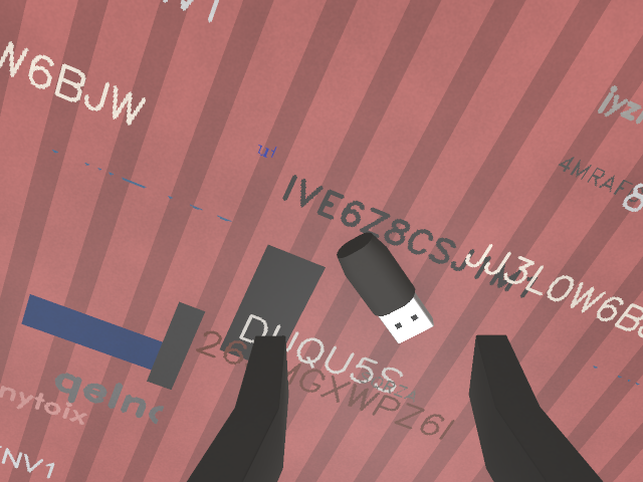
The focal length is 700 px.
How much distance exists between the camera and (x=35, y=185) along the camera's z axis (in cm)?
19.3

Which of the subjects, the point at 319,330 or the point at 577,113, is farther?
the point at 319,330

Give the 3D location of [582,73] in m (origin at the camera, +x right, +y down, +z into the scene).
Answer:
(0.065, -0.041, 0.174)

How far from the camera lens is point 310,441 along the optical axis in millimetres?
234

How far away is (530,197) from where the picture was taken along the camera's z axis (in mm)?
190

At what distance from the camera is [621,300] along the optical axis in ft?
0.670

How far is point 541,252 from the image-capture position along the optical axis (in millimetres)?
198

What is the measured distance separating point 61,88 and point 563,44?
12.6 centimetres

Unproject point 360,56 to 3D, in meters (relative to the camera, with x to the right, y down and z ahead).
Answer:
(0.010, -0.046, 0.174)

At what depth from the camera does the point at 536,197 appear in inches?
7.47

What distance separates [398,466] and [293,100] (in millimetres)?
131

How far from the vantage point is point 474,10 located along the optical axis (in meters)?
0.168

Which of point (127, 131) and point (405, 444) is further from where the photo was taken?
point (405, 444)

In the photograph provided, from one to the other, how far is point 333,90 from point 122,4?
2.16 inches

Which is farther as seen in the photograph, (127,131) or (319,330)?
(319,330)

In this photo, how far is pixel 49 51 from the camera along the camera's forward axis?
6.93 inches

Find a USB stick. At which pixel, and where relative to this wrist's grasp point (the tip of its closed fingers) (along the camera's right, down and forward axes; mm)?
(384, 286), offset (4, -17, 28)

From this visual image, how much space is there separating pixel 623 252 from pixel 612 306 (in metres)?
0.018
